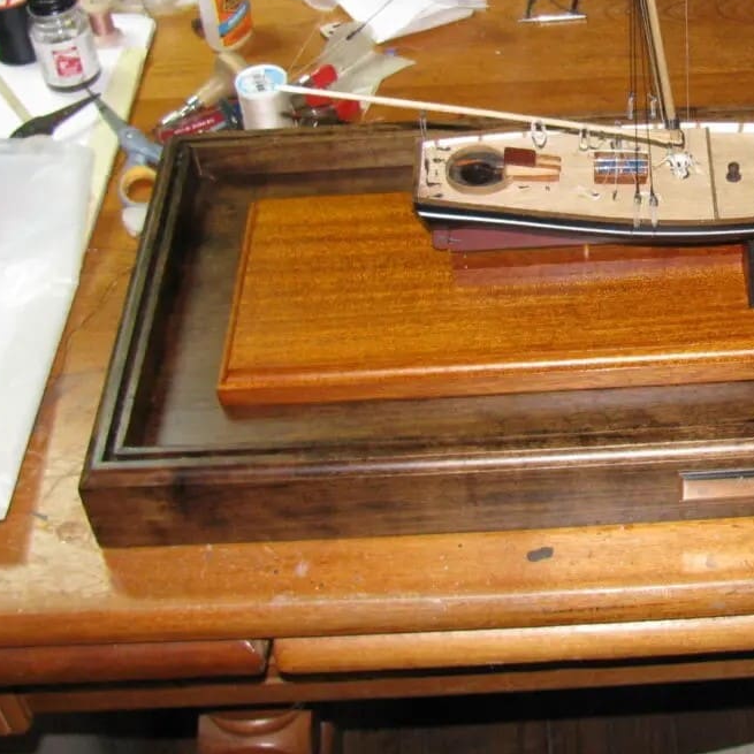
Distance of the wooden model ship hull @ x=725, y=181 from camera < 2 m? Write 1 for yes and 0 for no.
1
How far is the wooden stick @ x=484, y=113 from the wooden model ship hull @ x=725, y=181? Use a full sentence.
The wooden model ship hull @ x=725, y=181 lies at a distance from the wooden stick @ x=484, y=113 of about 0.15 m.
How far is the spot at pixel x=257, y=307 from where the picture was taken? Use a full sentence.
The camera sees the spot at pixel x=257, y=307 at a depth of 1.29 m.
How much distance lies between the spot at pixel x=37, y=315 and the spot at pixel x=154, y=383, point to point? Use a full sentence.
The direct distance between the spot at pixel x=37, y=315 and the spot at pixel x=154, y=383 works out to 0.12 m.
